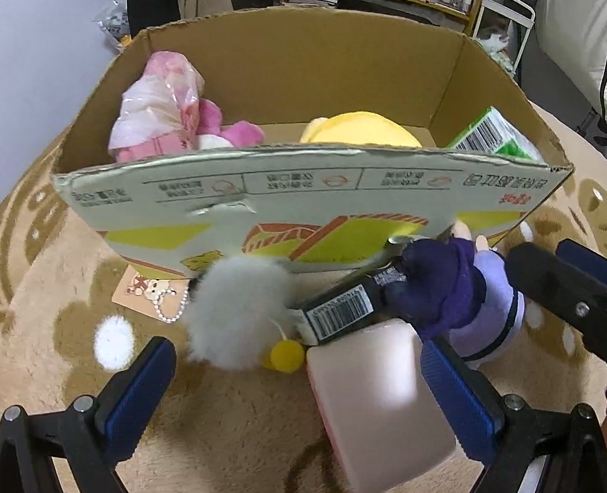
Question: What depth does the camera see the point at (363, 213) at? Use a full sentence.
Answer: The distance between the lens and the point at (363, 213) is 128 millimeters.

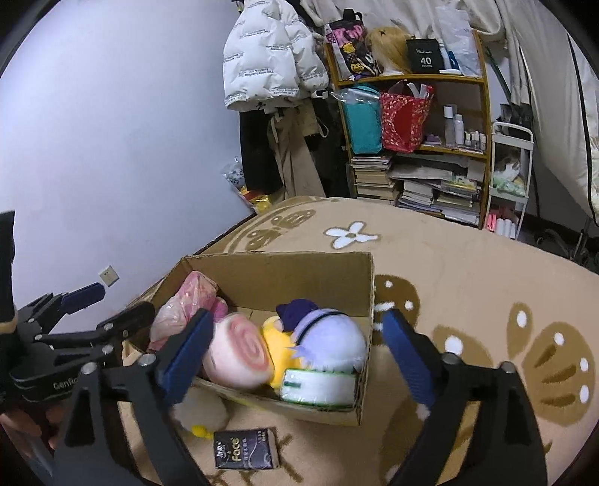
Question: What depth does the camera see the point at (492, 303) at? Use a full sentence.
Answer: The distance between the lens and the point at (492, 303) is 231 millimeters.

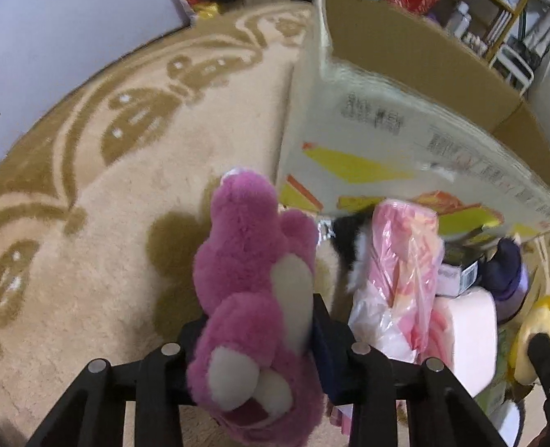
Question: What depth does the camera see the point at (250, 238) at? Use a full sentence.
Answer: The distance between the lens and the point at (250, 238) is 95 millimeters.

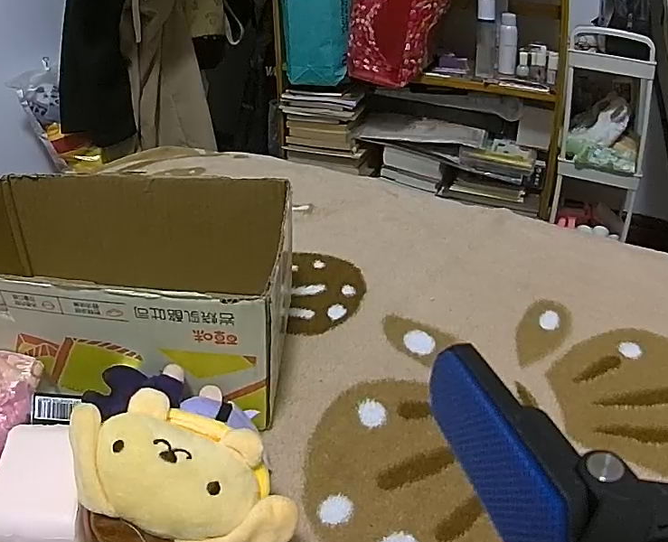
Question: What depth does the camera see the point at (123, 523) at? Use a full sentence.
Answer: The distance between the lens and the point at (123, 523) is 226 millimeters.

